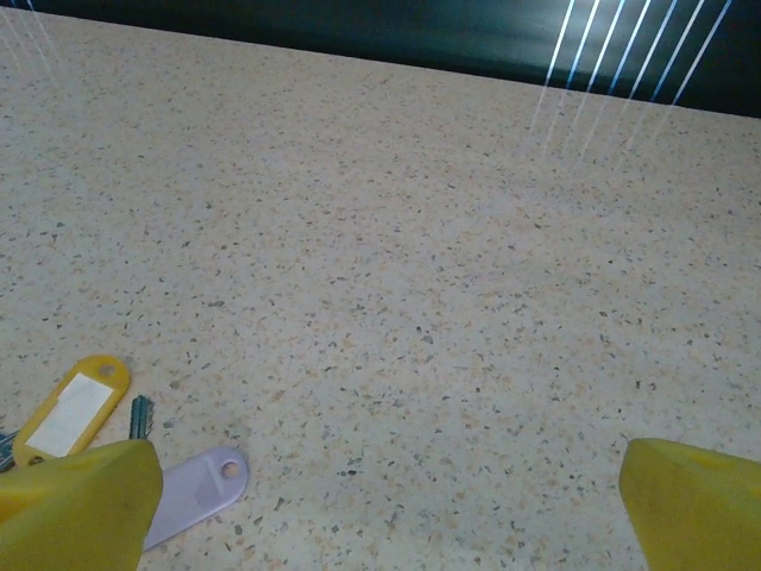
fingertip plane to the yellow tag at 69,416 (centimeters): 7
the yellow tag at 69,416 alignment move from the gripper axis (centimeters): 12 to the left and 5 down
